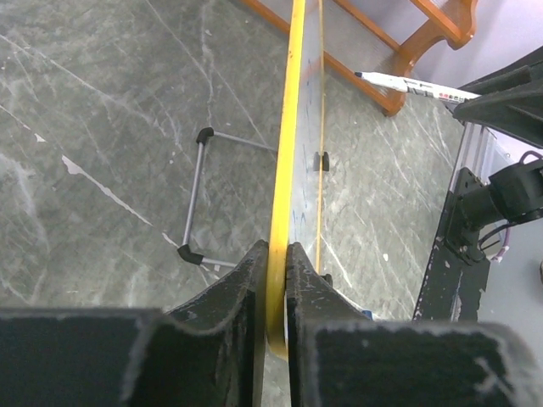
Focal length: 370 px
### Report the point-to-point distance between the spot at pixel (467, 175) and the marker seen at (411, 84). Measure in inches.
~18.7 inches

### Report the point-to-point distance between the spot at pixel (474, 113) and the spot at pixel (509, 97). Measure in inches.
~1.0 inches

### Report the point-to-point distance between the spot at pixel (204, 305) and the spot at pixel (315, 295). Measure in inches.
~1.0 inches

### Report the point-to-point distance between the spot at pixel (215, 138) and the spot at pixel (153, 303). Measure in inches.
~7.7 inches

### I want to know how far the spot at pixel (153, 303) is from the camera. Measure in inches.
~13.1 inches

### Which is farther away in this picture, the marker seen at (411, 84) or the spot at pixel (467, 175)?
the spot at pixel (467, 175)

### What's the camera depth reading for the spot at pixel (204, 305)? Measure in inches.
~3.3 inches

